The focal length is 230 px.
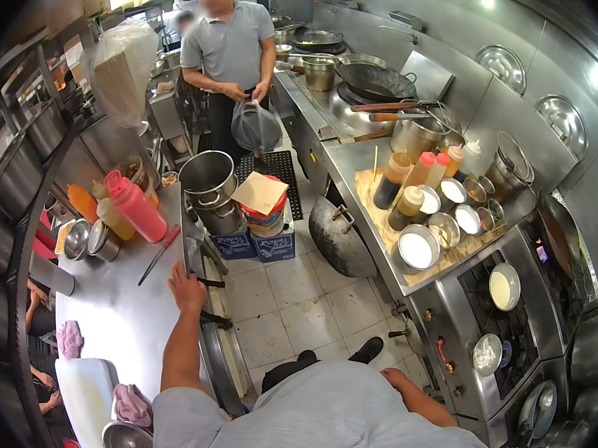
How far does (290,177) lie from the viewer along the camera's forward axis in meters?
1.871

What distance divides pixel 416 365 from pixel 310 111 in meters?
1.565

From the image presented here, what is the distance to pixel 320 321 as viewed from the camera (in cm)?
128.7

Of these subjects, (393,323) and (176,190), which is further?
(393,323)

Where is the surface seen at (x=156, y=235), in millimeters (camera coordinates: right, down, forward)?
(-428, 34, 595)

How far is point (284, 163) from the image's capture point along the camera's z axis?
1976 mm

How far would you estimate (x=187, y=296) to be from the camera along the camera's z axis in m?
0.519

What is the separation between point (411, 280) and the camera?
0.628 m

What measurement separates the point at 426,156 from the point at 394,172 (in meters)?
0.164

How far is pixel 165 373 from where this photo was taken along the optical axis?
283mm

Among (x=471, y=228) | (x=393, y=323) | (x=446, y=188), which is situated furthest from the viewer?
(x=393, y=323)

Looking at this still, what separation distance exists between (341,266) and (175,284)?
0.783m

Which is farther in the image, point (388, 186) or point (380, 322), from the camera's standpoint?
point (380, 322)

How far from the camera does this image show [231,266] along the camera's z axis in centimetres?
148.4

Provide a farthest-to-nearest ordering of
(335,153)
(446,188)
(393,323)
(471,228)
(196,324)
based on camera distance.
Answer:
(393,323)
(335,153)
(446,188)
(471,228)
(196,324)

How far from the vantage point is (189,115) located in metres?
1.981

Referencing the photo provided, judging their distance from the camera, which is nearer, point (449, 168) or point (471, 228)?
point (471, 228)

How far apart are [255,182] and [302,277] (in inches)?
27.06

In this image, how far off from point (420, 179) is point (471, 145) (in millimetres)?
258

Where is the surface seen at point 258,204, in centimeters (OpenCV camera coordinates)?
(-17.5, -8.6, 99.3)

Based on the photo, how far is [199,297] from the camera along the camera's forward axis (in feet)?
1.755

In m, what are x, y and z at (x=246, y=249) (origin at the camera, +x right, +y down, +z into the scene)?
(-0.325, 0.157, 1.390)

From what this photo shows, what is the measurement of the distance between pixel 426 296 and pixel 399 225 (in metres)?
0.361
